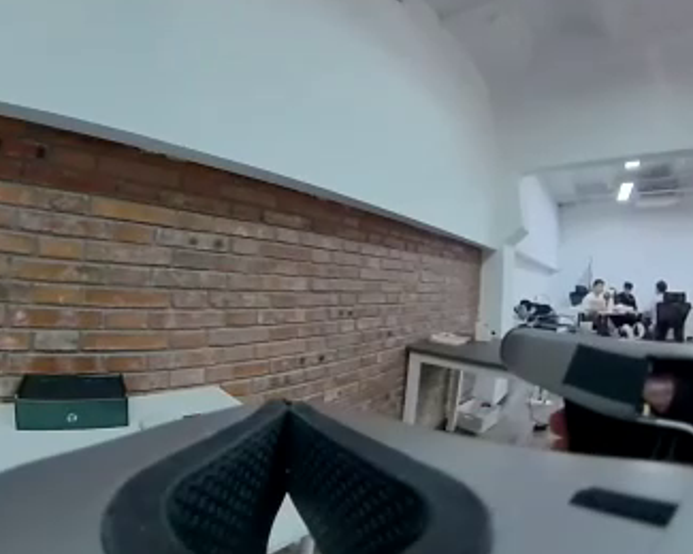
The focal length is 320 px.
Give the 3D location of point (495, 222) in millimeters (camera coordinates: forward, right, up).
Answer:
(2845, 1360, 468)

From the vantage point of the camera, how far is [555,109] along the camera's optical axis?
8.783 feet

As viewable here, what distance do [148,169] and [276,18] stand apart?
0.71m

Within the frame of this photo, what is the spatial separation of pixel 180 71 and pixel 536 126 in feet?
10.70

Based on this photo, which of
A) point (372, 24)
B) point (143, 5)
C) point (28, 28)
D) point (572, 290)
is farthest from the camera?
point (572, 290)

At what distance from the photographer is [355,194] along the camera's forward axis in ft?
4.11

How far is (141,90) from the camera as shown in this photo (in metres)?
0.60

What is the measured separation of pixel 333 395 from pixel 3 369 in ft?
3.98

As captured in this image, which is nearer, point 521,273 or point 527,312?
point 527,312

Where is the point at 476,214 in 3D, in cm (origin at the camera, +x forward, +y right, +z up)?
(240.0, 99.7, 46.1)

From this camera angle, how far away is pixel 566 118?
8.623 feet

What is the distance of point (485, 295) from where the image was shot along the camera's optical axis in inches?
116.00

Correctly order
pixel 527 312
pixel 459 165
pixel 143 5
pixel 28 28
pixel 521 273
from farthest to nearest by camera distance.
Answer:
pixel 521 273
pixel 527 312
pixel 459 165
pixel 143 5
pixel 28 28

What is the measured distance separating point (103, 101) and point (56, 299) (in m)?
0.50

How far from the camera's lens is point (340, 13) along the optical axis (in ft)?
3.86

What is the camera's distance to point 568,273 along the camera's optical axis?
271.39 inches

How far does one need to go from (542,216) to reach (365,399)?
18.667 ft

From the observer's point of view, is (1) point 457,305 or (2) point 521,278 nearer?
(1) point 457,305

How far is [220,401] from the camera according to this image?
2.812 ft

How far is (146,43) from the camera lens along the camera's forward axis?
593 millimetres

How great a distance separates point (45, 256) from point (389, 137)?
4.674ft

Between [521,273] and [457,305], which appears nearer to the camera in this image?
[457,305]

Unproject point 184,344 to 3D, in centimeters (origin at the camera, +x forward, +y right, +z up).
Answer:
(87.8, -47.4, -21.0)
